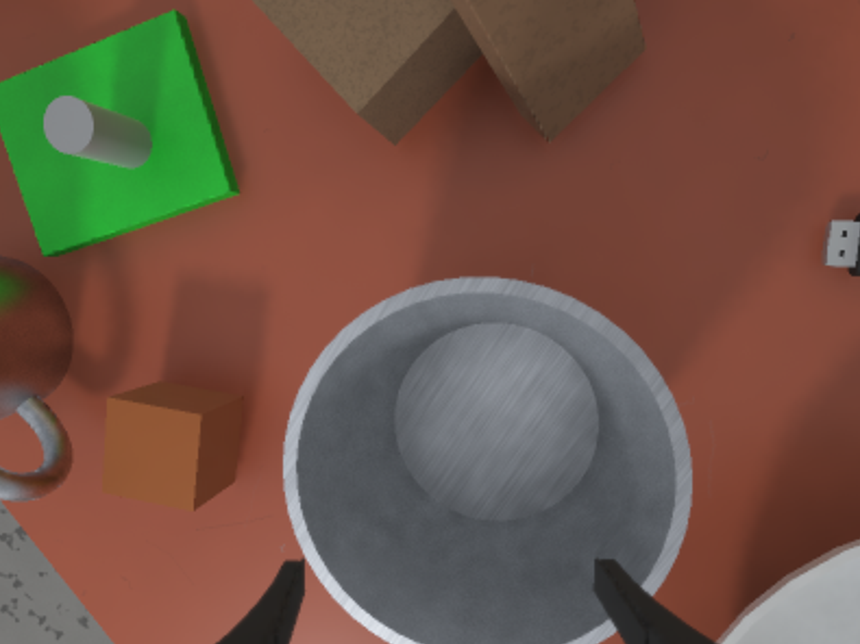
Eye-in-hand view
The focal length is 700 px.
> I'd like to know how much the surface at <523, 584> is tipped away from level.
around 80°
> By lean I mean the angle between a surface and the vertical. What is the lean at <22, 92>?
around 90°
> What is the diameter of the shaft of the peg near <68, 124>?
around 18 millimetres
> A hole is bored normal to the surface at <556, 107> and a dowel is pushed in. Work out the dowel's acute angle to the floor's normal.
around 66°
